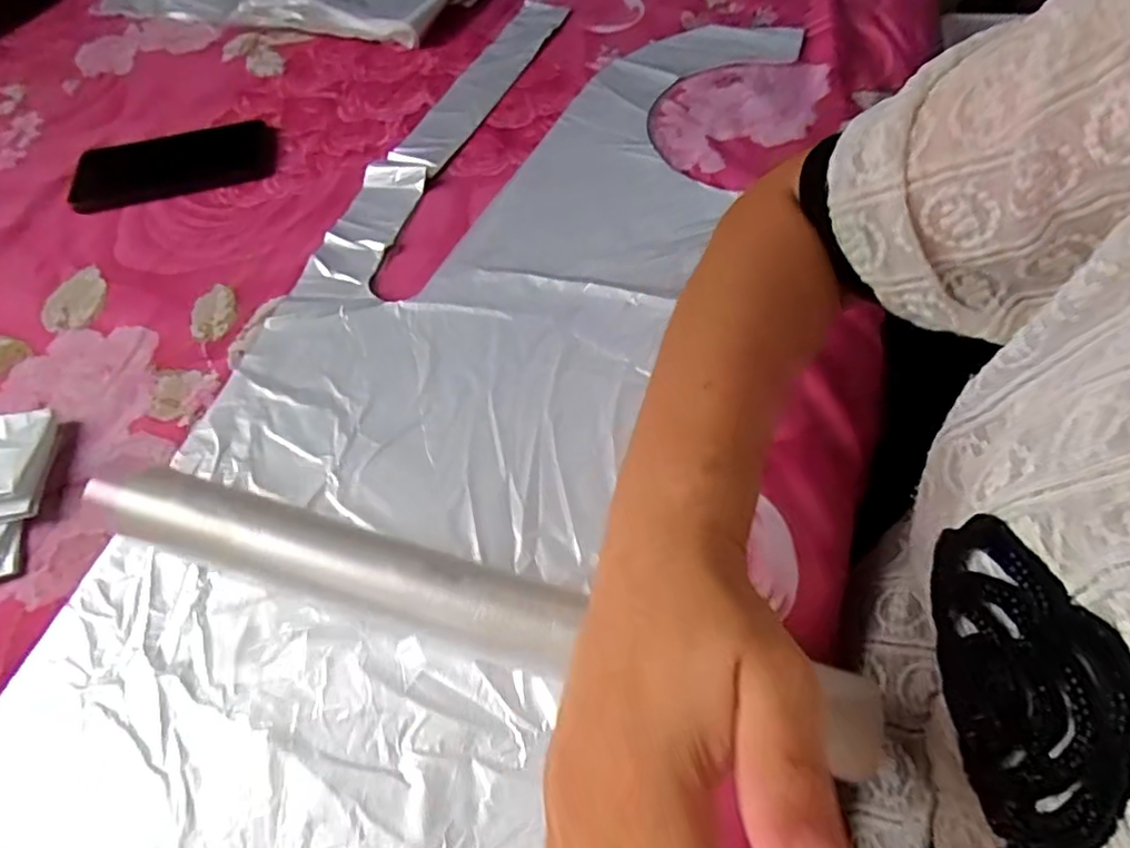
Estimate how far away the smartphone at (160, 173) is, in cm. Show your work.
Edges: (70, 185), (278, 147)
Physical size parallel to the image plane ~ 18.2 cm
Apparent size = sqrt((278 - 70)**2 + (185 - 147)**2) = 211 px
Focal length ~ 660 px
Depth = focal length * physical size / apparent size = 660 * 18.2 / 211 = 56.9 cm
